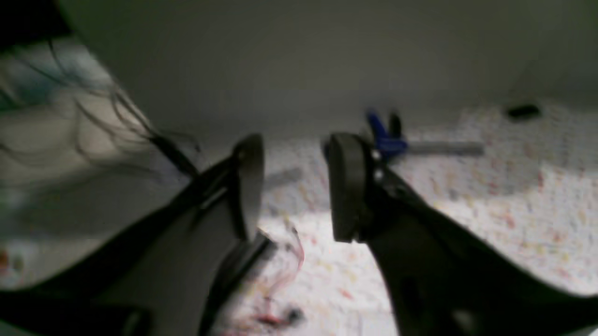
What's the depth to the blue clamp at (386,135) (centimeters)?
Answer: 49.2 cm
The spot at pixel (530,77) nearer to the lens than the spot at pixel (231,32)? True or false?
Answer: false
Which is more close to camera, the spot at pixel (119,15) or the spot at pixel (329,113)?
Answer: the spot at pixel (119,15)
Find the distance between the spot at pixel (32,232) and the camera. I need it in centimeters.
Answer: 46.1 cm
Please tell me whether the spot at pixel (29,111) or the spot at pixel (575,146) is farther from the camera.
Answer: the spot at pixel (29,111)
